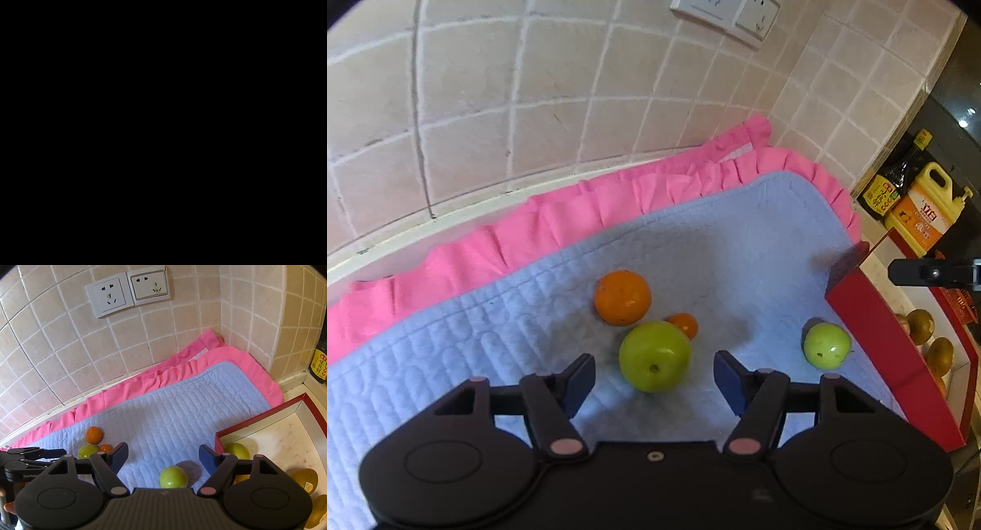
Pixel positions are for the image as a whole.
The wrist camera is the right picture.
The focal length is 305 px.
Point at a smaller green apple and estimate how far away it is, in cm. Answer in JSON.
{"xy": [826, 345], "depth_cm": 24.9}
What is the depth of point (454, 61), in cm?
12.3
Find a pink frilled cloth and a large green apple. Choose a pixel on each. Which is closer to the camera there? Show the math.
Pink frilled cloth: at (572, 212), depth ~ 26.2 cm
Large green apple: at (655, 355), depth ~ 18.3 cm
Compare the depths: 18.3 < 26.2
Answer: large green apple
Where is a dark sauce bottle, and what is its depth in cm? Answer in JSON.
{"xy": [893, 184], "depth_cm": 51.0}
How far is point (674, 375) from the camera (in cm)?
18.7
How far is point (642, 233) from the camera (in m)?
0.291
